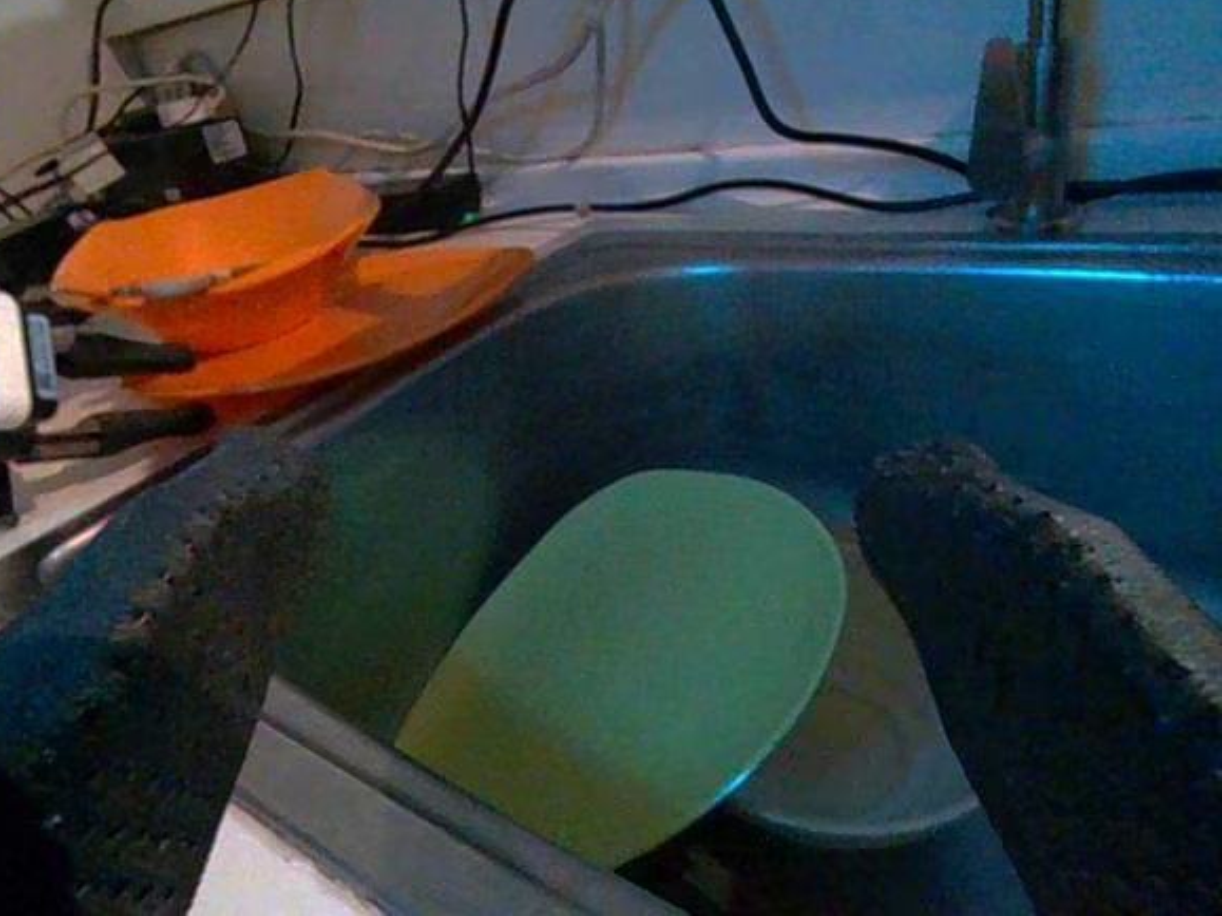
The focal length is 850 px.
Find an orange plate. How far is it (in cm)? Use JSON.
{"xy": [404, 298], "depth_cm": 51.5}
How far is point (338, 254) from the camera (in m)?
0.480
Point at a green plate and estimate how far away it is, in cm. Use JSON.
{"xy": [646, 653], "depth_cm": 36.7}
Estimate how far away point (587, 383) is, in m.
0.521
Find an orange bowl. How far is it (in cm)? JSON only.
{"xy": [290, 266], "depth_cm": 45.5}
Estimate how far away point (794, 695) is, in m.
0.293
